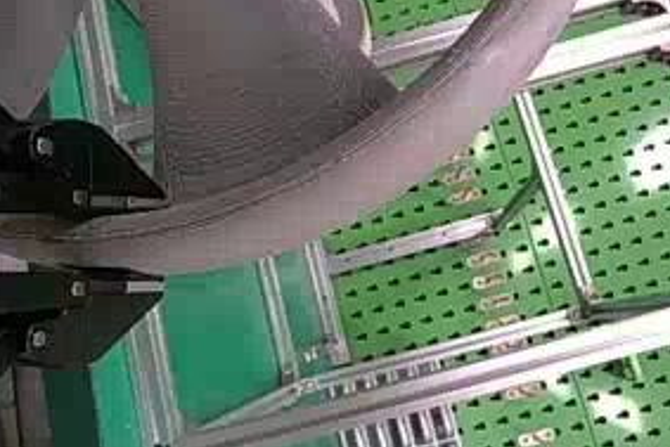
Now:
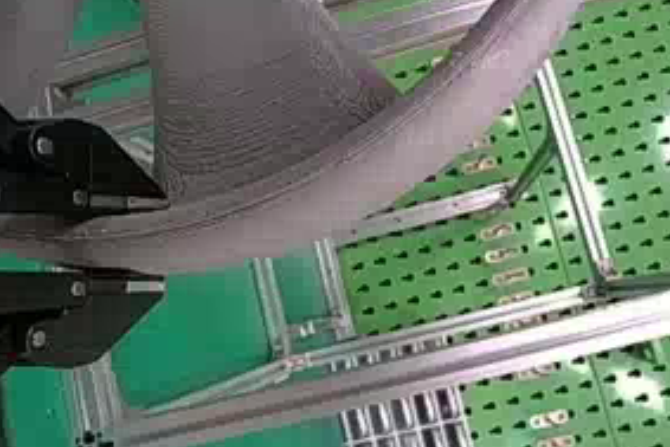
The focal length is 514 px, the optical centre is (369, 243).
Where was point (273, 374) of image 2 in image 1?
[287, 397]
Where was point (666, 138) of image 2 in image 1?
[636, 170]
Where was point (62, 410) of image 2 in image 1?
[137, 425]
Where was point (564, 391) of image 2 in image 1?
[550, 410]
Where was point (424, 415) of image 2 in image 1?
[420, 435]
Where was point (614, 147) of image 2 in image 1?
[590, 179]
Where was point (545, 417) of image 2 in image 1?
[533, 435]
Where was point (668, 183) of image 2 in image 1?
[640, 212]
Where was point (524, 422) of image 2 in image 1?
[513, 440]
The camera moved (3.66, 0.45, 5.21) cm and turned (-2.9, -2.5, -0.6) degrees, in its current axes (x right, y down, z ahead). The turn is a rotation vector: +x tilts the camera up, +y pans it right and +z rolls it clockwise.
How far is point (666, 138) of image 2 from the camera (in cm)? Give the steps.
Same point in image 1: (636, 170)
Lens distortion: small
Without the rotation = (636, 170) rotated by (2.9, 2.5, 0.6) degrees = (669, 144)
Disparity in y = 144 - 138 = 6 px, too small to triangulate
Depth ≈ 107.2 cm
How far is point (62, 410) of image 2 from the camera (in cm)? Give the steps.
Same point in image 1: (137, 425)
Lens distortion: small
Without the rotation = (137, 425) rotated by (2.9, 2.5, 0.6) degrees = (165, 391)
Disparity in x = 165 - 62 = 103 px
Pixels from centre = 165 - 369 = -204 px
Depth = (focal length × move right - pixels from centre × move ahead) / disparity = (514 × 3.66 - (-204) × 5.21) / 103 = (1881.24 - (-1062.84)) / 103 = 2944.08 / 103 = 28.6 cm
